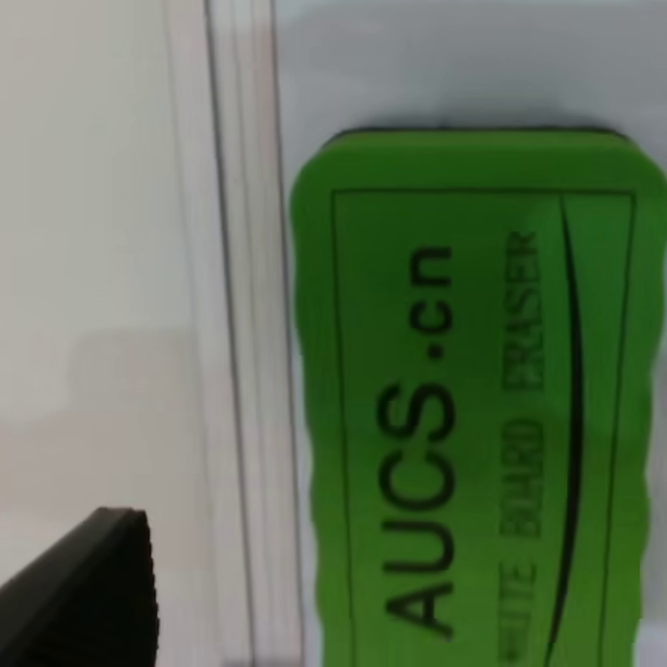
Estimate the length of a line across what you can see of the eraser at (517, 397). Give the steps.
Physical size ≈ 6.0 cm
Edges: (304, 397), (651, 397)
Apparent size = 651 - 304 = 347 px
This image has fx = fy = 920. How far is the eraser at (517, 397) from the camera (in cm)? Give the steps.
Depth = focal length × physical size / apparent size = 920 × 6.0 / 347 = 15.9 cm
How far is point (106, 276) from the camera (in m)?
0.185
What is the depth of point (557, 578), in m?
0.170
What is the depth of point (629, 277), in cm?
14.9
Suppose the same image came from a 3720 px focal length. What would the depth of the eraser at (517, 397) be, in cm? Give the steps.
Depth = focal length × physical size / apparent size = 3720 × 6.0 / 347 = 64.3 cm
